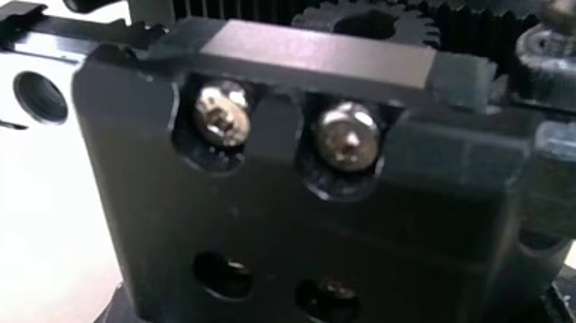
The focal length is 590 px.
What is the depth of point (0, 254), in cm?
11.8
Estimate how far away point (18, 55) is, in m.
0.062
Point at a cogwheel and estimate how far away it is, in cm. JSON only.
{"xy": [362, 18], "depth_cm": 6.1}
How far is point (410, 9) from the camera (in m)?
0.064
